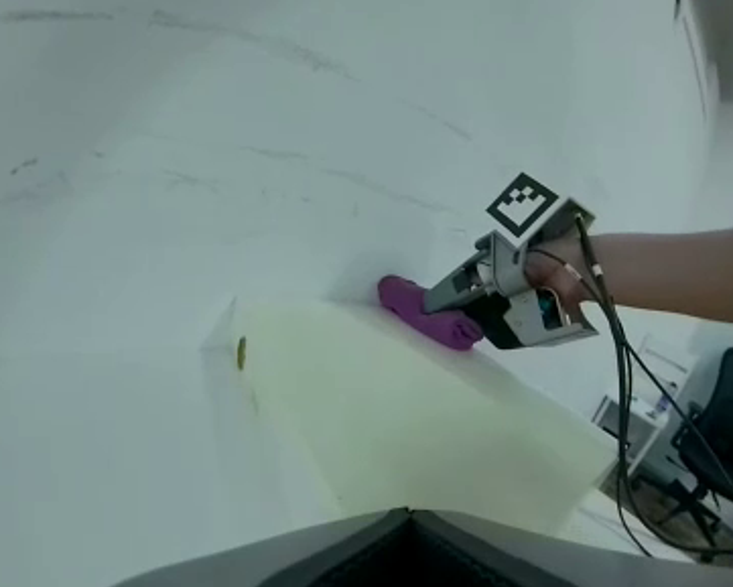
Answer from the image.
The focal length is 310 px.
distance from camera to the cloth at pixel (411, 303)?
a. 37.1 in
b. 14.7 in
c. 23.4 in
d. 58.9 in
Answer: b. 14.7 in
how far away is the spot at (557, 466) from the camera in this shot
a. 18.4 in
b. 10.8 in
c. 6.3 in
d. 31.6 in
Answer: c. 6.3 in
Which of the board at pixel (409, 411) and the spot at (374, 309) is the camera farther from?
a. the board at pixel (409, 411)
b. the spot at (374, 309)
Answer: b. the spot at (374, 309)
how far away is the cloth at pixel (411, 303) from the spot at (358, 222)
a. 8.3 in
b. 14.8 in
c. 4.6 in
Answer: c. 4.6 in
